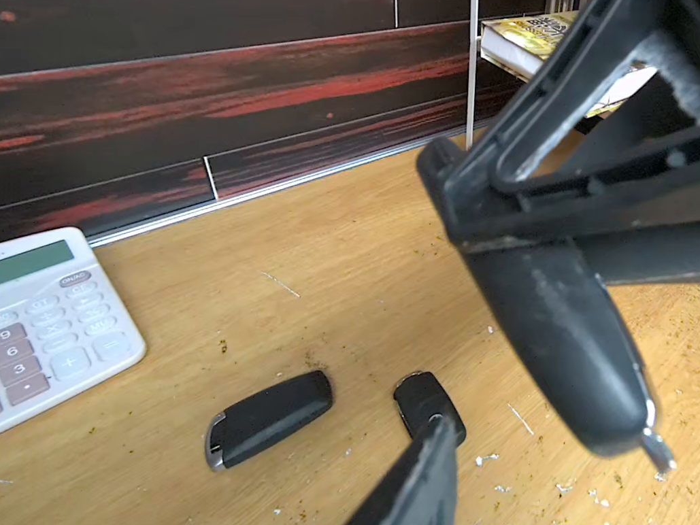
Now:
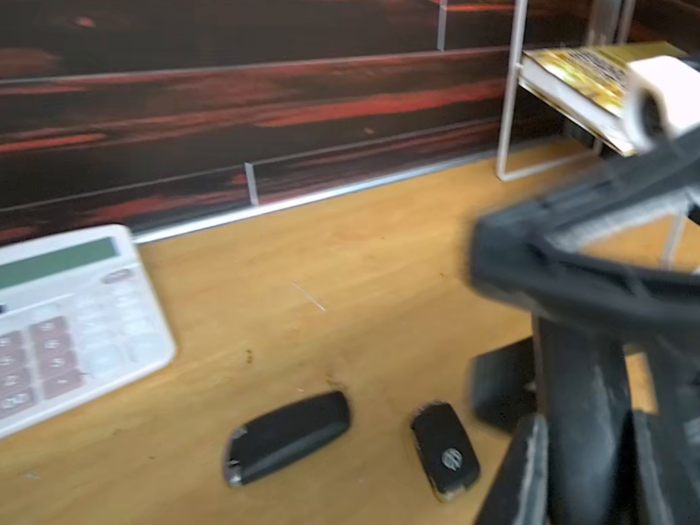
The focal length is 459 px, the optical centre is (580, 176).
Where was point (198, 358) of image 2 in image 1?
[170, 352]
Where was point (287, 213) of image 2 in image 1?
[251, 204]
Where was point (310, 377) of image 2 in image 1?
[289, 361]
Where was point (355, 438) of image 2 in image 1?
[339, 413]
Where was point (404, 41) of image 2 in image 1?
[358, 20]
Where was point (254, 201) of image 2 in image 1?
[215, 195]
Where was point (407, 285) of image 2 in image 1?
[381, 264]
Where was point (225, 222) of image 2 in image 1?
[186, 218]
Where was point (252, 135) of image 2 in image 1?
[205, 127]
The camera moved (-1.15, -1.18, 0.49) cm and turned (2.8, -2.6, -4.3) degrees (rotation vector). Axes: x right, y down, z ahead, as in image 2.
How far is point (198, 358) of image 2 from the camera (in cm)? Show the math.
In image 1: (170, 352)
Lens distortion: small, but non-square pixels can throw off triangulation
Depth by eye ≈ 36.4 cm
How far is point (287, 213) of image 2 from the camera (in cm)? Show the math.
In image 1: (251, 204)
Lens distortion: small
With the camera's turn undone = (251, 204) rotated by (-2.8, 2.6, 4.3) degrees = (279, 202)
Shift in y = 202 − 213 = -11 px
Pixels from centre = 202 − 176 = 26 px
Depth = (focal length × move down − pixels from centre × move ahead) ÷ shift = (459 × (-1.18) − 26 × 0.49) ÷ (-11) = (-541.62 − 12.74) ÷ (-11) = -554.36 ÷ (-11) = 50.4 cm
